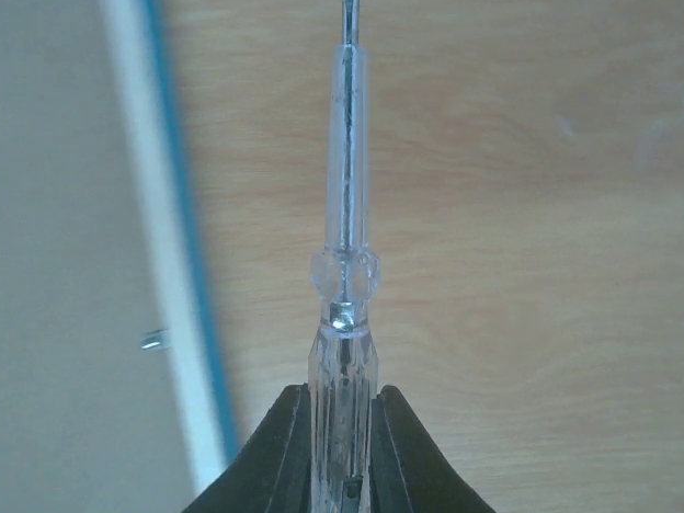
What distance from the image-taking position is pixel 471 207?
0.20m

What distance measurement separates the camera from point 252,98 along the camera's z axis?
207mm

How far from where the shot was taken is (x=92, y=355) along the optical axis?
0.21 m

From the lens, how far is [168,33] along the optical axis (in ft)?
0.68

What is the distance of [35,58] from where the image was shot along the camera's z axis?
20.5 cm

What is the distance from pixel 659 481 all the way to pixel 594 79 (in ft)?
0.62

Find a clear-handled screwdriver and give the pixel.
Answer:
(344,269)

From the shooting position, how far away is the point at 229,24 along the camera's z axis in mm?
207

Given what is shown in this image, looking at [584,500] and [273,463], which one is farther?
[584,500]

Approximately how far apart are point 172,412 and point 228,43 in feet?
0.59

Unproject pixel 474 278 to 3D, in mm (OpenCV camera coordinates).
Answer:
(62, 11, 202)

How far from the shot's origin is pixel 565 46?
0.20 meters

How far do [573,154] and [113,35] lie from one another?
223mm

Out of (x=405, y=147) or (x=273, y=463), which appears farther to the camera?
(x=405, y=147)

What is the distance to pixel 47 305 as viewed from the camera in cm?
21.0

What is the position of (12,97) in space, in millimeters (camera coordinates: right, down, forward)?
(-161, -78, 207)

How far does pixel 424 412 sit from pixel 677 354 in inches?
4.70
